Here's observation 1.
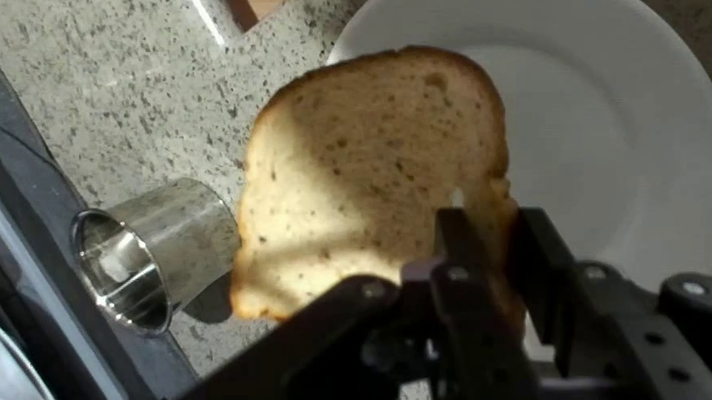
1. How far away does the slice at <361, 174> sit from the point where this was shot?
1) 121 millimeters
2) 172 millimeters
2)
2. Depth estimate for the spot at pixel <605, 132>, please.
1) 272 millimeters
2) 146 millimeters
1)
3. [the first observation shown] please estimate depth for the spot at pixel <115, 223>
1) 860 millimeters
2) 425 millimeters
2)
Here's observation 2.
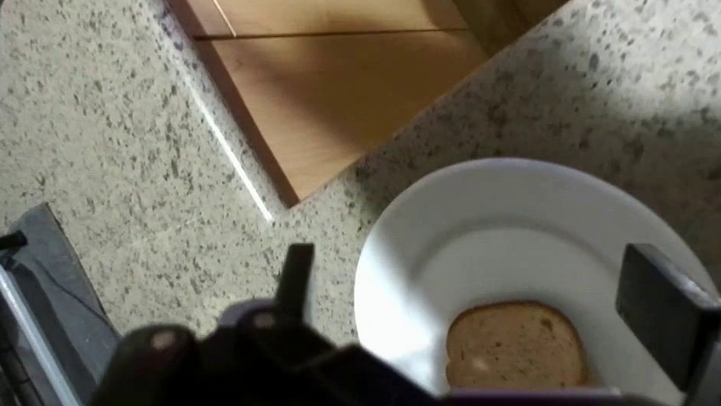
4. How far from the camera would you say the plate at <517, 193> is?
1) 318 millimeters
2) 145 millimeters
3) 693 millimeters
1)
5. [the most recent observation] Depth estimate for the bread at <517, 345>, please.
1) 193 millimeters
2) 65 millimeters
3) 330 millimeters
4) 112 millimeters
3)
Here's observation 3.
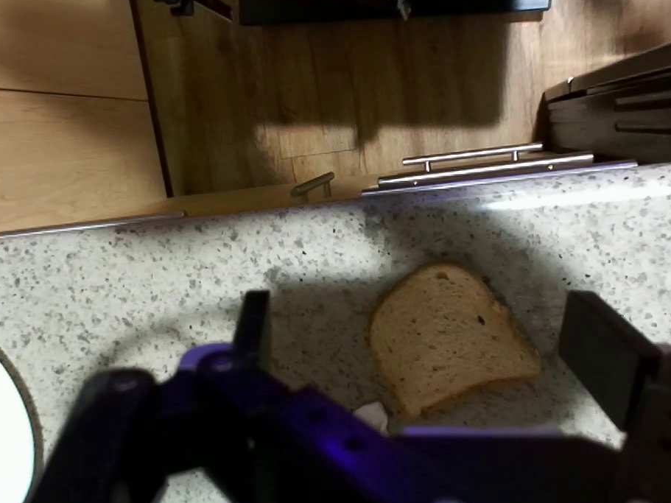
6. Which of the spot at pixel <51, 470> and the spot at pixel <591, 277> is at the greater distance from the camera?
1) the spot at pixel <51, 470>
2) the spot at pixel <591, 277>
2)
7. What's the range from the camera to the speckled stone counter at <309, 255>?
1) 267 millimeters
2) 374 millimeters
2)
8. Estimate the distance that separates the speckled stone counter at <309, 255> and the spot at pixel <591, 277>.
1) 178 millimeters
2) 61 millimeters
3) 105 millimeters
1)
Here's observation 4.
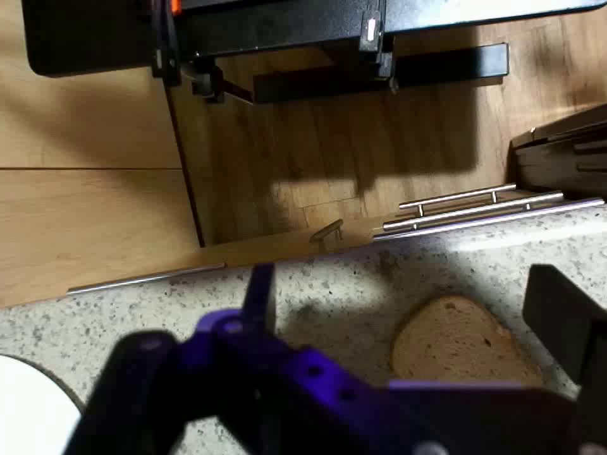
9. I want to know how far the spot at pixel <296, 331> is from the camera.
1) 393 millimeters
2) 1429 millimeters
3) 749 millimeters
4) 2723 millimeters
1)
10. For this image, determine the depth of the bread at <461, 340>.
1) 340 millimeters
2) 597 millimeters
1)
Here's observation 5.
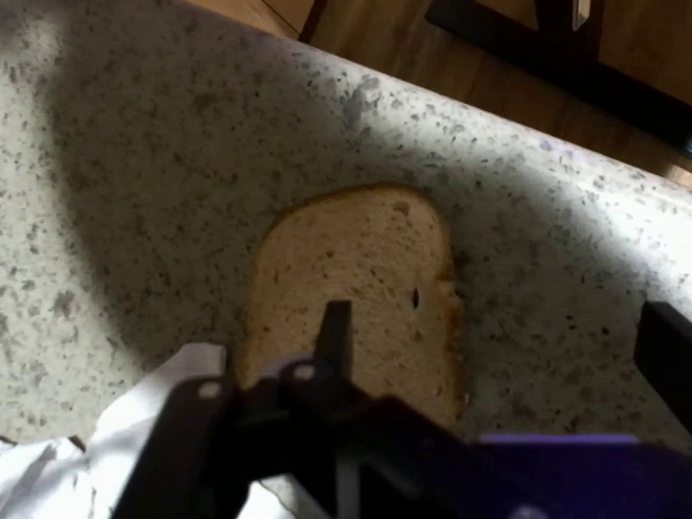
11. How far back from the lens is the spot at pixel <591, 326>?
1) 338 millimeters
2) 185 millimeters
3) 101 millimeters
2)
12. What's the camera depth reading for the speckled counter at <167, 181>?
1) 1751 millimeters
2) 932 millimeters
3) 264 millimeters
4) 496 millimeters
3)
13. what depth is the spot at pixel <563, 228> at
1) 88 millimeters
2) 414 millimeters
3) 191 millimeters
3)
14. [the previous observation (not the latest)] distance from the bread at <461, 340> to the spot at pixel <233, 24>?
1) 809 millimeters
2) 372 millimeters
2)
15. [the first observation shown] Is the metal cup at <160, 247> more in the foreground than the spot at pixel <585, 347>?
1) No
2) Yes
1)
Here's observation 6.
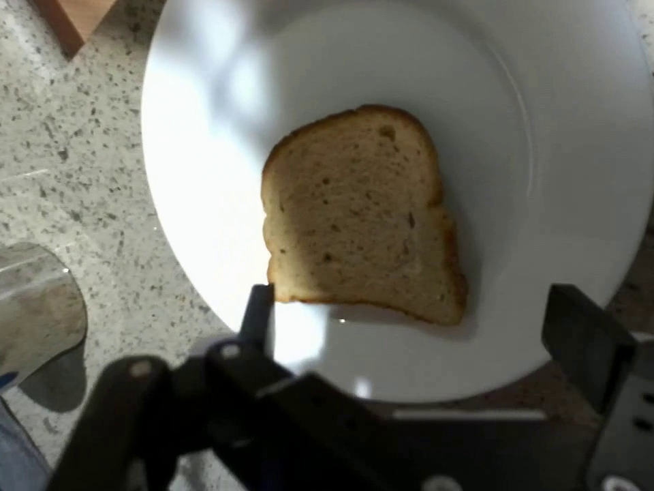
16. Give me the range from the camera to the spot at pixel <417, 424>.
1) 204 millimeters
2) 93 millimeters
2)
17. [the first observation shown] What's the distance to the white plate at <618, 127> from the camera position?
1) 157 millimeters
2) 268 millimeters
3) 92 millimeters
2)
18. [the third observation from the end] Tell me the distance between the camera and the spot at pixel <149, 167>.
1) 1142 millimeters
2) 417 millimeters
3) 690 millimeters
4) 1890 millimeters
1)
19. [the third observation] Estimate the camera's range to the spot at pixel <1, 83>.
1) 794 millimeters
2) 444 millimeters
1)
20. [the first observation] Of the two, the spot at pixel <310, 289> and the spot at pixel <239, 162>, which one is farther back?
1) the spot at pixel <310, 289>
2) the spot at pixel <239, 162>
2)
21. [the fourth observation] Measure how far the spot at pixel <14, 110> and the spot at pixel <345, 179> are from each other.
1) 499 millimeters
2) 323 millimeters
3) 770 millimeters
3)
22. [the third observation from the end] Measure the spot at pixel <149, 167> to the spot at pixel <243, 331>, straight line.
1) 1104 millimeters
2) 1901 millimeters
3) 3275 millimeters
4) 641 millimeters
1)
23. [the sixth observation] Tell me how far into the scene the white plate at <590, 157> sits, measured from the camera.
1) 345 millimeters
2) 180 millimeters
2)
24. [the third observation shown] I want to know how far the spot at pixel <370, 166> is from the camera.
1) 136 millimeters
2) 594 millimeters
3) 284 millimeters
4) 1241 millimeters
4)
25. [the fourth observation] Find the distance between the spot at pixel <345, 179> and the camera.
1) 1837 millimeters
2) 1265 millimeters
2)
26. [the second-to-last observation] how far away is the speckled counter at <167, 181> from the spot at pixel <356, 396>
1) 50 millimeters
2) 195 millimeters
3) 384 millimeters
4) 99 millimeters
2)
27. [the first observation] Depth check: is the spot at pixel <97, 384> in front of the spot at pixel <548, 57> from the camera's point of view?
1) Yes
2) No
2)
